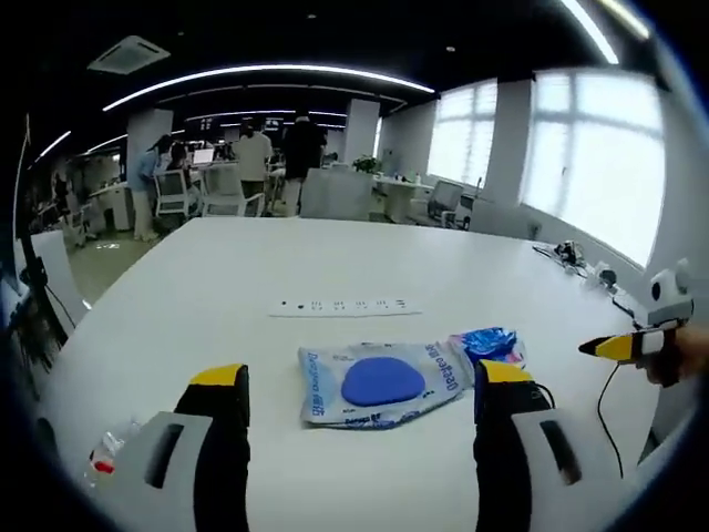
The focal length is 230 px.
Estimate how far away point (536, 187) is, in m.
1.955
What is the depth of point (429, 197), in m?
3.039
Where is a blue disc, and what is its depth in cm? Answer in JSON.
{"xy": [380, 379], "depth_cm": 27.5}
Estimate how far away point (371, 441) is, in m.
0.204
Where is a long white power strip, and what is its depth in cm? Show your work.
Location: (286, 307)
Edge pixels: (271, 308), (417, 307)
Apparent size = √((417 - 271)² + (308 - 307)²) = 146 px
True size ≈ 28.0 cm
Distance = focal length · true size / apparent size = 230 · 28.0 / 146 = 44.1 cm
